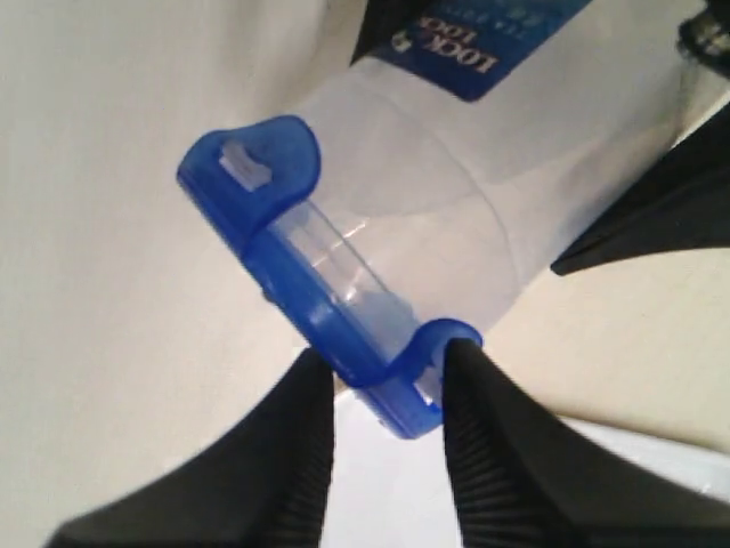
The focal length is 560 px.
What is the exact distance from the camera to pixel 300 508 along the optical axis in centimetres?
7.7

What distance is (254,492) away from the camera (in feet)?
0.203

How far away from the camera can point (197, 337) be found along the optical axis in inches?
10.62

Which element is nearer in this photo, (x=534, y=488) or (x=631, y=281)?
(x=534, y=488)

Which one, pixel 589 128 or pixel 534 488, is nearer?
pixel 534 488

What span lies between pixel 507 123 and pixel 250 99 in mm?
172

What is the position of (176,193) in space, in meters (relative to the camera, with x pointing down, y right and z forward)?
(-0.027, -0.087, 0.262)

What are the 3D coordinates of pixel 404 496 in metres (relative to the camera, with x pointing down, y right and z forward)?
(0.131, 0.022, 0.305)

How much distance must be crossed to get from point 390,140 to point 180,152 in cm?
16.9

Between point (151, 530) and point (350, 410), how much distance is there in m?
0.251

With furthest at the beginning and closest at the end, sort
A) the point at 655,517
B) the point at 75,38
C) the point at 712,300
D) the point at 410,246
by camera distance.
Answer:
the point at 712,300, the point at 75,38, the point at 410,246, the point at 655,517

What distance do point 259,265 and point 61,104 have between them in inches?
7.47

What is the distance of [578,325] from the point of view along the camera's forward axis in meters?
0.339

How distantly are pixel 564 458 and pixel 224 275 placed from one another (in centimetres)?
22.2

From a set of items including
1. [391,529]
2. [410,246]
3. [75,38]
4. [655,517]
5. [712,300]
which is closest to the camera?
[655,517]

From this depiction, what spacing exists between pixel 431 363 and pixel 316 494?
0.034 metres

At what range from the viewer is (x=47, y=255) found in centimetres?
24.6

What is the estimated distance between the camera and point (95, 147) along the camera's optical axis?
250mm

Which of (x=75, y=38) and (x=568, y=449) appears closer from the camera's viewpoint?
(x=568, y=449)

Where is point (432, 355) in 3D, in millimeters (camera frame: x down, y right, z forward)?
(21, 14, 115)

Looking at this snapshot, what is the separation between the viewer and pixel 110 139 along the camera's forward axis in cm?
25.2

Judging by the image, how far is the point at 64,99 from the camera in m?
0.245

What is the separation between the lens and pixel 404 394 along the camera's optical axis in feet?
0.367
